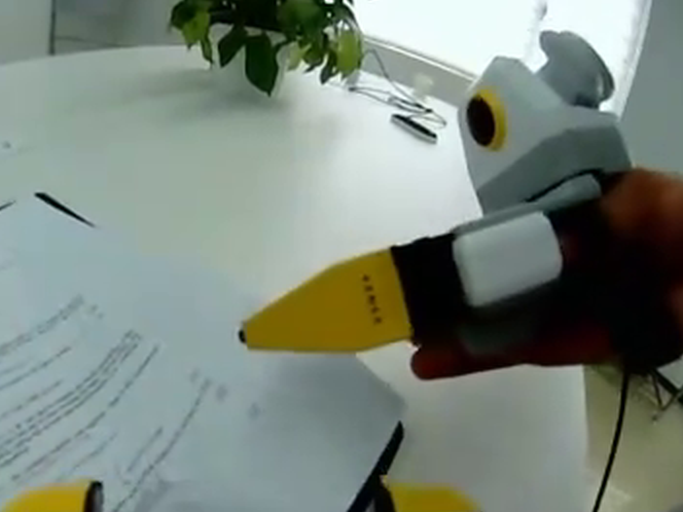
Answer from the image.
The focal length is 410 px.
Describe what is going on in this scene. A hand holds a yellow, black and grey device above a white table. Printed paper lies on the table beneath it, and a leafy plant stands at the back near a bright window.
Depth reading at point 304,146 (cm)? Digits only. 52.6
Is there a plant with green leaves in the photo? Yes, there is a leafy green plant at the back of the table.
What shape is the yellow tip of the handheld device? It is a tapered wedge that narrows toward its end.
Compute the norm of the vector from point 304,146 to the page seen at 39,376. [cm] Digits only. 44.2
